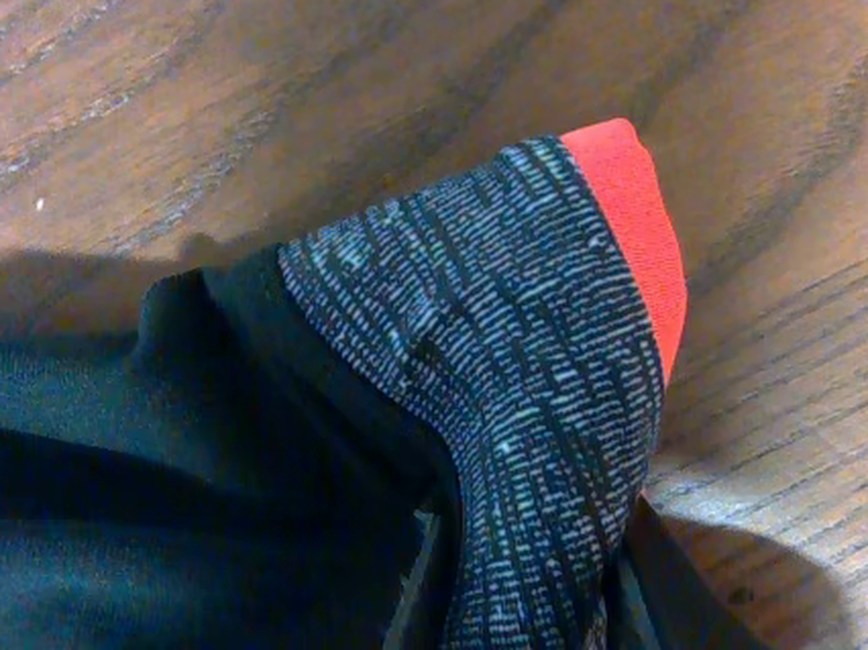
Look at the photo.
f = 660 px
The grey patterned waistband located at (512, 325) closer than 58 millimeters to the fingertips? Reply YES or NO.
YES

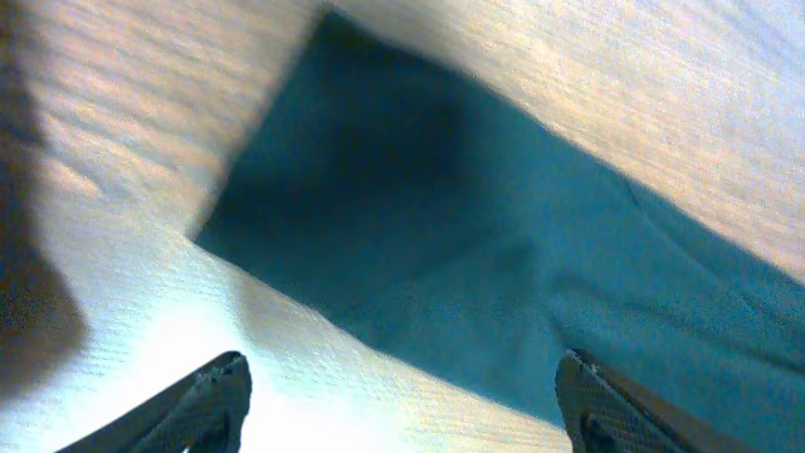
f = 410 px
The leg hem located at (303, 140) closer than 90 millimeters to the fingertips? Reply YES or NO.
NO

